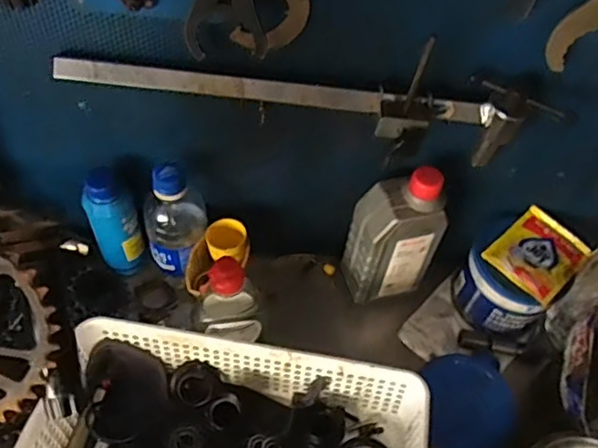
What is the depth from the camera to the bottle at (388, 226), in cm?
63.3
